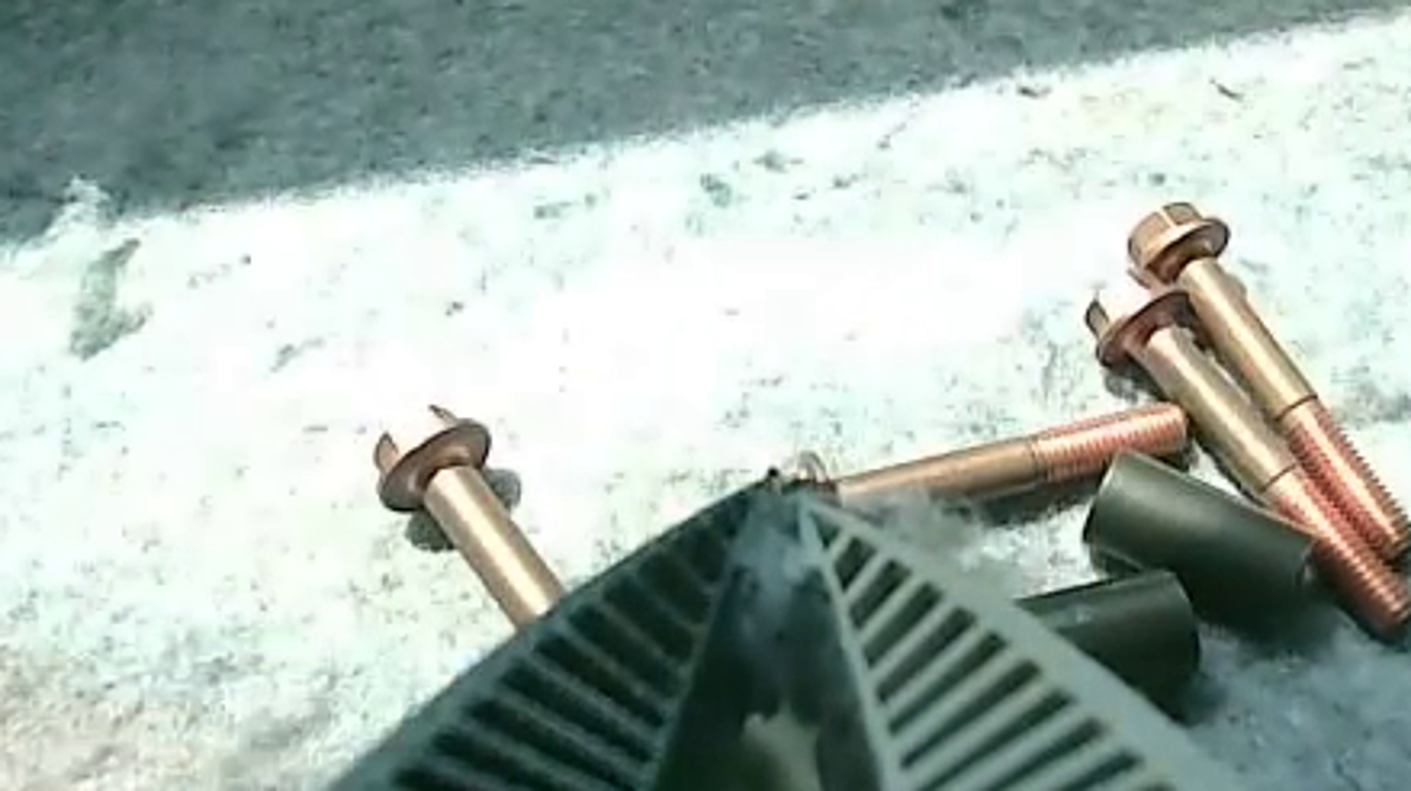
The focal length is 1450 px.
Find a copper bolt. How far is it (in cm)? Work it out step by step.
Location: (1177, 242)
Opposite edges: (1151, 212), (1410, 519)
Apparent span = sqrt((1410 - 1151)**2 + (519 - 212)**2) = 402 px
Actual span ~ 7.0 cm
Distance from the camera = focal length * actual span / apparent span = 1450 * 7.0 / 402 = 25.2 cm
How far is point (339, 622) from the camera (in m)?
0.237
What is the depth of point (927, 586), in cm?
11.0
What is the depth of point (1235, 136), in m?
0.303
